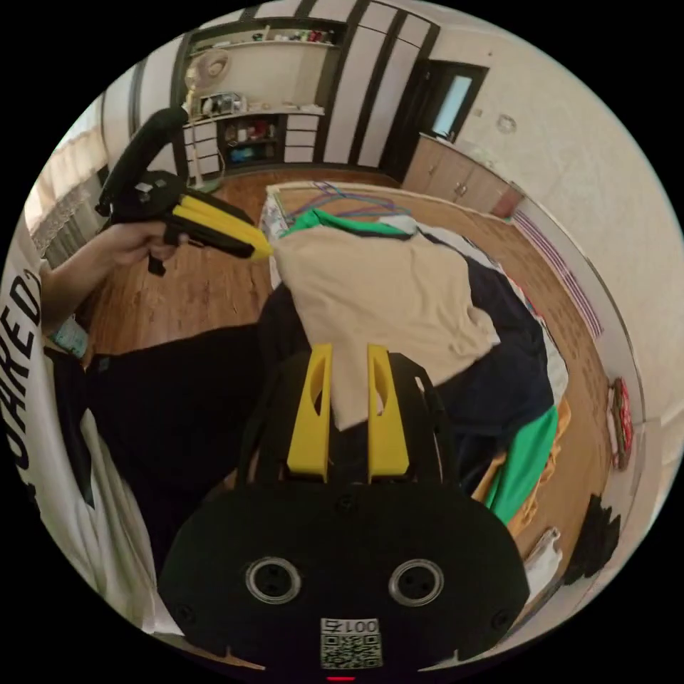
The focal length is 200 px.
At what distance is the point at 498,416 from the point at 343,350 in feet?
0.84

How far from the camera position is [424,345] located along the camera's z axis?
0.841 feet

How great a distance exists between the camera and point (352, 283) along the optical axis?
25.8 centimetres

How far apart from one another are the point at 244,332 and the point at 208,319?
2.775ft

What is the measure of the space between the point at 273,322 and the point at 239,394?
0.10 metres

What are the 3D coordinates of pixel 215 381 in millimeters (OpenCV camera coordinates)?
(-145, 37, 198)

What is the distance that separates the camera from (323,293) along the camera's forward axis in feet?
0.80

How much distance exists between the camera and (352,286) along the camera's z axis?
25.7 cm

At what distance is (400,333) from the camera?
25.5cm

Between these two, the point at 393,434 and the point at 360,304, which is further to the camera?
the point at 360,304

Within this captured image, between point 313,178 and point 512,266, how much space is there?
7.337ft

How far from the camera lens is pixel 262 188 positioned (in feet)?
4.95

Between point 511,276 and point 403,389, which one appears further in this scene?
point 511,276

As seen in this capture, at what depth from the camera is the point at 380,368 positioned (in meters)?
0.10

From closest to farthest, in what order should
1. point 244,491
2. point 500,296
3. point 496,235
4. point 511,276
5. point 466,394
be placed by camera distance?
point 244,491 < point 466,394 < point 500,296 < point 511,276 < point 496,235

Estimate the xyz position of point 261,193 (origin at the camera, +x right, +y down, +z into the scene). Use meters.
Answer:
(-0.778, -1.468, 1.455)

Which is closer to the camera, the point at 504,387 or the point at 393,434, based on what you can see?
the point at 393,434

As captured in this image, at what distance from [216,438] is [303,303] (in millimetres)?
191

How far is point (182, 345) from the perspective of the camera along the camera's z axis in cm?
20.3

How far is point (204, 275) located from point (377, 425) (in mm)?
1325

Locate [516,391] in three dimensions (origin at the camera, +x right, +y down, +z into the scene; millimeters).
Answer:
(302, 73, 265)

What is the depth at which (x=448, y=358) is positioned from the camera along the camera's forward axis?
0.26m

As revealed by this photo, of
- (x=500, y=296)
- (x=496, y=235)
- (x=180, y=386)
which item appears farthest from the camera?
(x=496, y=235)
